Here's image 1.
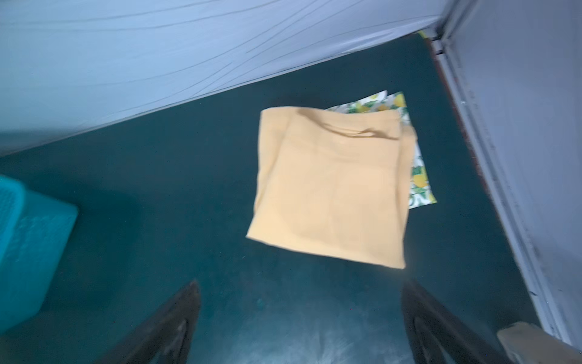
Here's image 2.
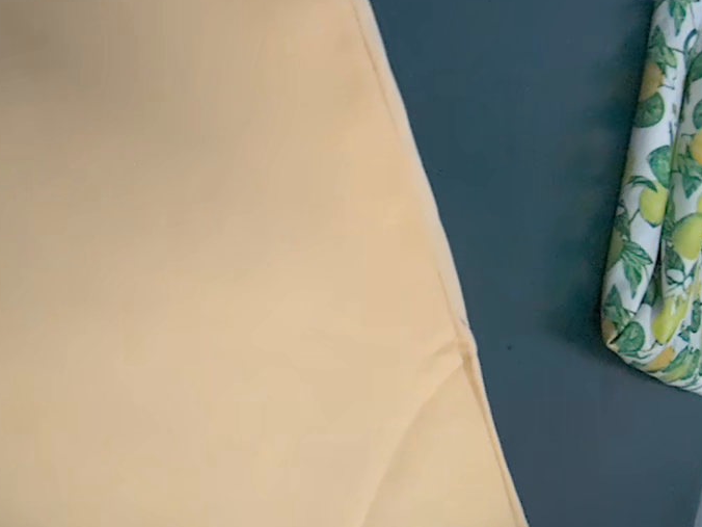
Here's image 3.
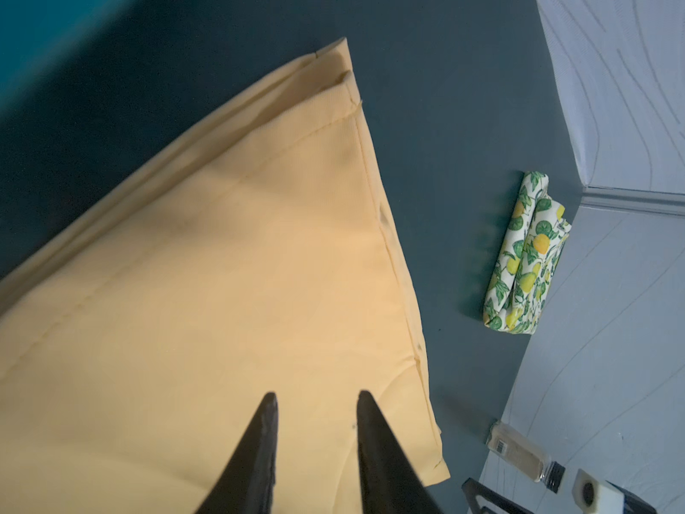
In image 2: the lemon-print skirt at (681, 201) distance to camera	16.3 inches
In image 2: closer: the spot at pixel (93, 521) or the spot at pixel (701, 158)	the spot at pixel (93, 521)
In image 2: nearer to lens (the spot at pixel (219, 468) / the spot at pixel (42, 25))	the spot at pixel (42, 25)
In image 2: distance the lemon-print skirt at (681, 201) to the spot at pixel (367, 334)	9.6 inches
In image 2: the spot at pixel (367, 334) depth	9.5 inches
